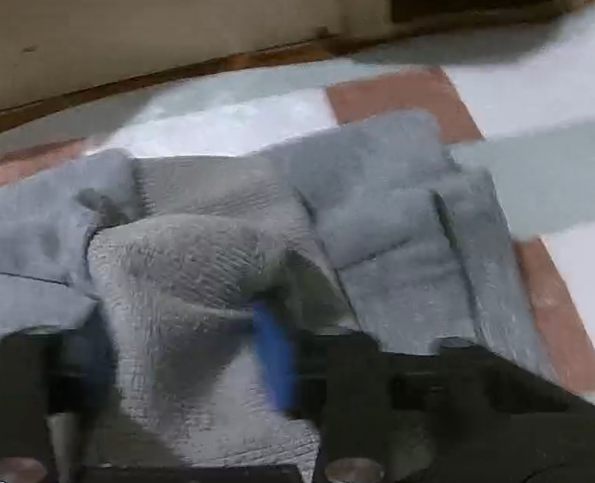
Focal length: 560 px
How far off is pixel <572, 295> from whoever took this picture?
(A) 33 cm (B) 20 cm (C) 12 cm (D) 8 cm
B
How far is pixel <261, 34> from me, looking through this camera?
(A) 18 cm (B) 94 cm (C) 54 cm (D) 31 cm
D
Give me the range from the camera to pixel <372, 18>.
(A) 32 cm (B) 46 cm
A
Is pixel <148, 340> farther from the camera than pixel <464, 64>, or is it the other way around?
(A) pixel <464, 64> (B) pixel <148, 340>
A
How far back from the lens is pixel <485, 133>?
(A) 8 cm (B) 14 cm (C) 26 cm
C
